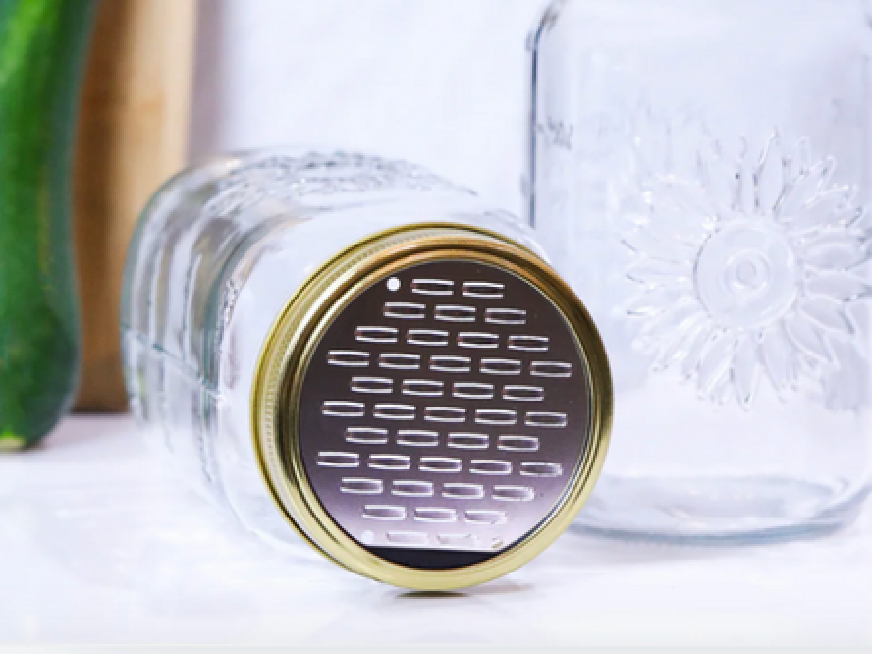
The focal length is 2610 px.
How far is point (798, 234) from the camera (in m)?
0.718
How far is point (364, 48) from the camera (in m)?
0.861
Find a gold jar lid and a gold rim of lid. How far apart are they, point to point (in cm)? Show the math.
Gold jar lid: at (433, 405), depth ≈ 64.4 cm
Gold rim of lid: at (315, 327), depth ≈ 63.0 cm
Offset across the image ≈ 3.5 cm
Depth offset = 64.4 - 63.0 = 1.4 cm
Straight-line distance = √(offset across the image² + depth offset²) = √(3.5² + 1.4²) = 3.8 cm
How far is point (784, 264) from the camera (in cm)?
71.5
